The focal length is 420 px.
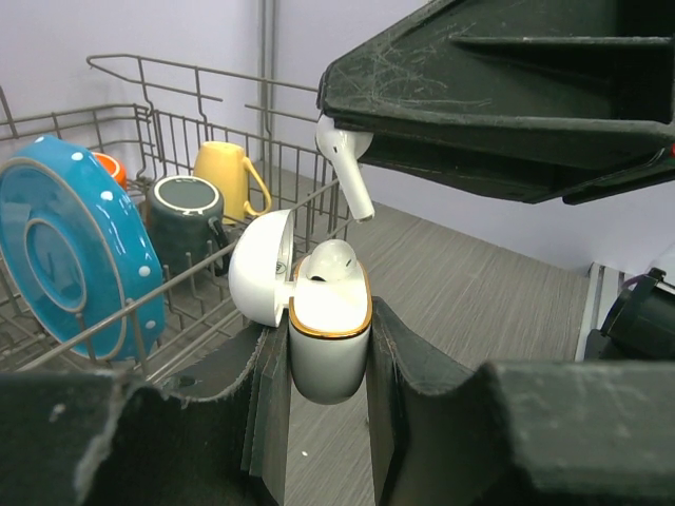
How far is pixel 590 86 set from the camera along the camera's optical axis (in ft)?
0.34

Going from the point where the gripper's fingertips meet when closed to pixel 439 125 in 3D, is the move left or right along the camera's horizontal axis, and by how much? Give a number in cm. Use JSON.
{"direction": "right", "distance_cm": 2.7}

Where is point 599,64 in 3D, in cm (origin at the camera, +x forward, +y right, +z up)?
(10.1, 6.4, 4.7)

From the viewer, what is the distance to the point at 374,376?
0.327 feet

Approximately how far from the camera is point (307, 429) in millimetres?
381

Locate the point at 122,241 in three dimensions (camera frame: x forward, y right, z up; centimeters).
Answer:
(28.2, -14.8, 0.9)

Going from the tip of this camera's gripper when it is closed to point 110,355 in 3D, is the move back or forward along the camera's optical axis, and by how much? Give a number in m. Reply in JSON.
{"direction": "forward", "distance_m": 0.178}

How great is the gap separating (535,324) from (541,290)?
93mm

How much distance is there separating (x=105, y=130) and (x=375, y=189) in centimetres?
49.9

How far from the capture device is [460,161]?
0.13 meters

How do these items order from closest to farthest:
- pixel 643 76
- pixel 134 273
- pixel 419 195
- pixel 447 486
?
1. pixel 447 486
2. pixel 643 76
3. pixel 134 273
4. pixel 419 195

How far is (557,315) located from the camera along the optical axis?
57.4 centimetres

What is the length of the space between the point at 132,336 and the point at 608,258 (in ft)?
2.39

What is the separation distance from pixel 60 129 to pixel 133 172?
13.8 cm

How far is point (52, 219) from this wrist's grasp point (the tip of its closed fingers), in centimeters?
26.4

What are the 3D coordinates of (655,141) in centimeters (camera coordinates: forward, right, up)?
(9.0, 7.0, 2.5)

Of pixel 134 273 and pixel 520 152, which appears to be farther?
pixel 134 273

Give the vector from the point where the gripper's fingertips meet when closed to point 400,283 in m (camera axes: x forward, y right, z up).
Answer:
(0.450, 0.092, -0.022)

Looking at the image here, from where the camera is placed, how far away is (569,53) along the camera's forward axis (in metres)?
0.10

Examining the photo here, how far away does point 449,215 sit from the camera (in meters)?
0.80

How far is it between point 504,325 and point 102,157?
1.900 ft

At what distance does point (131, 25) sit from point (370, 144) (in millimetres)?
699

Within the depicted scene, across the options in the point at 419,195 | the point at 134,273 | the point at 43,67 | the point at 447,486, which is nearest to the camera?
the point at 447,486

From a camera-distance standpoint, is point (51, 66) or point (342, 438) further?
point (51, 66)

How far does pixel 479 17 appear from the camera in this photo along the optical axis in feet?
0.33

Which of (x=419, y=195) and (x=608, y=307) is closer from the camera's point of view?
(x=608, y=307)

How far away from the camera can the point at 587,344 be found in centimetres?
52.1
